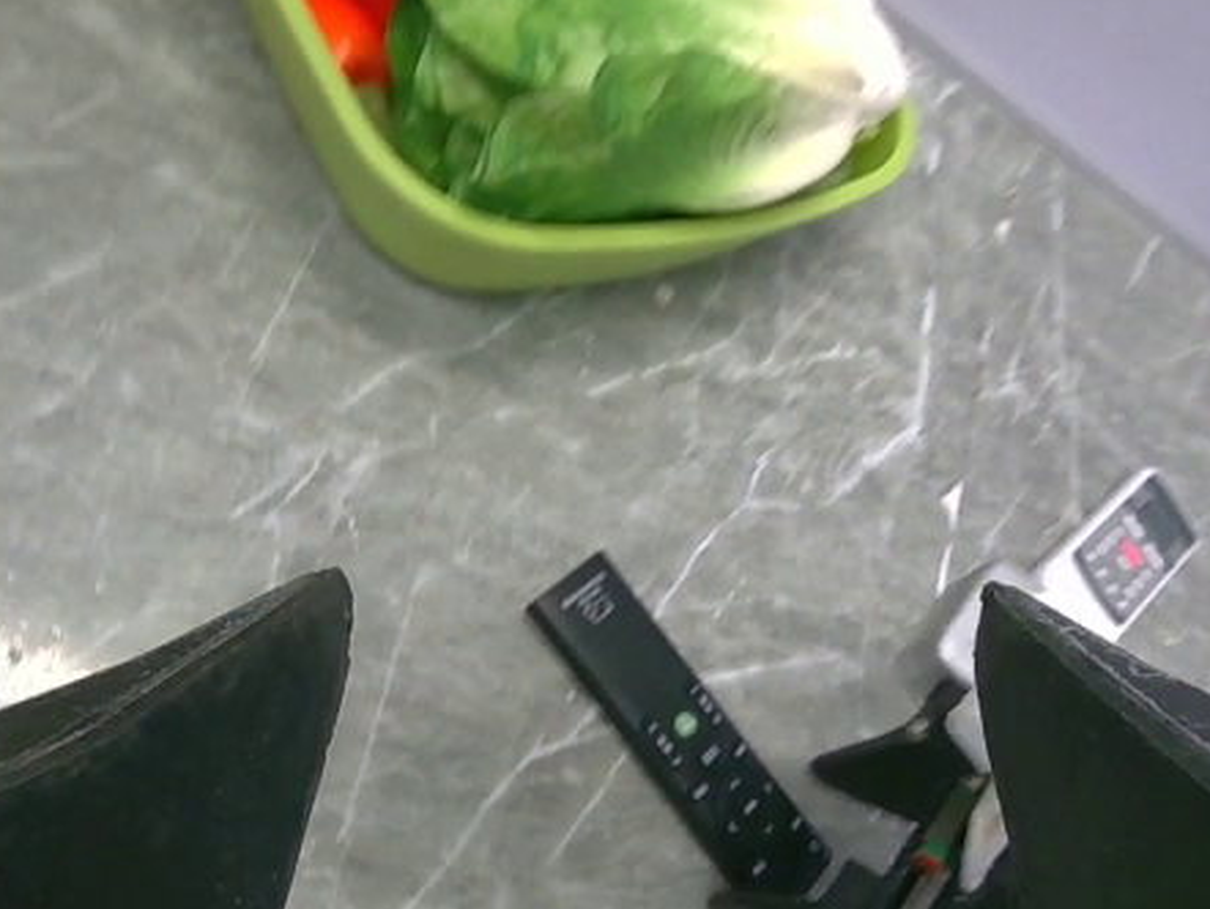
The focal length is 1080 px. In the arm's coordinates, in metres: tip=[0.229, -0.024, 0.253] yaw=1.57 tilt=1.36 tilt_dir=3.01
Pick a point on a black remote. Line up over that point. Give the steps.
Black remote: at (595, 622)
Spot straight below the gripper: (295, 808)
Error right in the image ≈ 0.092 m
Error up in the image ≈ 0.073 m
Image right, in the arm's axes = (cos(yaw), sin(yaw)) = (cos(1.57), sin(1.57)) = (0.001, 1.000)
Image up, in the arm's axes = (-sin(yaw), cos(yaw)) = (-1.000, 0.001)
Move = error right × image right + error up × image up = 0.092 × (0.001, 1.000) + 0.073 × (-1.000, 0.001) = (-0.073, 0.092) m
Target = tip + move = (0.229, -0.024) + (-0.073, 0.092) = (0.156, 0.068) m
Distance to move = √((-0.073)² + 0.092²) = 0.117 m
Lined up before moving (within 0.02 m)? 0.117 ≥ 0.02, so no
